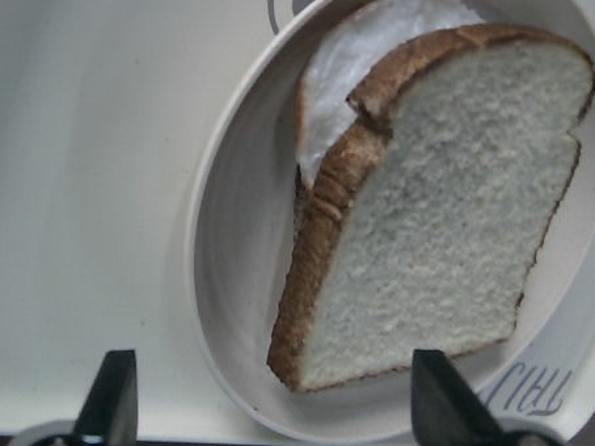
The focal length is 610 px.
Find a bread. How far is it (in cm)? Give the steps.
Position in the image: (434, 198)
Edges: (368, 375), (500, 25)
Size in pixels = sqrt((500 - 368)^2 + (375 - 25)^2) = 374 px
Physical size: about 13.7 cm
Depth = focal length * physical size / size in pixels = 610 * 13.7 / 374 = 22.3 cm
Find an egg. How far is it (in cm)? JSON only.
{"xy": [408, 13], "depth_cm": 20.7}
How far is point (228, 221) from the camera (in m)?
0.228
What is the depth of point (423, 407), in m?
0.141
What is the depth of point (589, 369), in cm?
35.1
